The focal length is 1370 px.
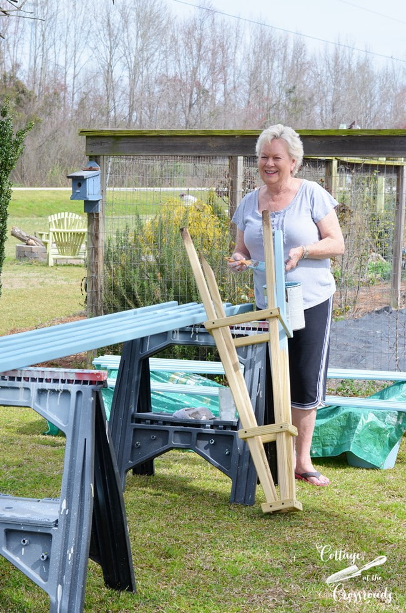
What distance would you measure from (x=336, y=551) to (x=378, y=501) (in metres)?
1.49

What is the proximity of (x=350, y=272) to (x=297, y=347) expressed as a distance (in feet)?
21.8

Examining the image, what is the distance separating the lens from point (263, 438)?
6.41 m

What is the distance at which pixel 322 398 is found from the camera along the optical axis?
25.5ft

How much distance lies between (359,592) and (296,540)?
1003 millimetres

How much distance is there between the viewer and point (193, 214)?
13302 mm

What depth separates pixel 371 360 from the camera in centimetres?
1293

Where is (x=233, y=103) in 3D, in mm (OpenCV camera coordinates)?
(1705, -11427, 76919)

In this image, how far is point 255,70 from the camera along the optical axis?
78976 mm

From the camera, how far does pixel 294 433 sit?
251 inches

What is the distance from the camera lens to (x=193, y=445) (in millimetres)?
7408

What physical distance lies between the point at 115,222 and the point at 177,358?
63.8 inches

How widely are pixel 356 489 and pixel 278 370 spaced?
5.08 ft

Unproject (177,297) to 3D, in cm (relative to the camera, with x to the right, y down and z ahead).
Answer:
(-25, -9, 1333)

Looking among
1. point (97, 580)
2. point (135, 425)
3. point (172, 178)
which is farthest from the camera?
point (172, 178)

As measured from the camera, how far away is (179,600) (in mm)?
5090

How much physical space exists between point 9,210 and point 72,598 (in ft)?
156

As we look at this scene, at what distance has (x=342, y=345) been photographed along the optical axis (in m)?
13.6

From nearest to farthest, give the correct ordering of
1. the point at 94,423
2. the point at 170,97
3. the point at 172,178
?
the point at 94,423 < the point at 172,178 < the point at 170,97

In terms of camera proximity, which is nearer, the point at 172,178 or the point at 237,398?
the point at 237,398

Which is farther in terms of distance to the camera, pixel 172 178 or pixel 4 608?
pixel 172 178

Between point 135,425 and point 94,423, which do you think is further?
point 135,425

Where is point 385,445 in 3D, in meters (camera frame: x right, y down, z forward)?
(1.16, 0.88, 8.67)
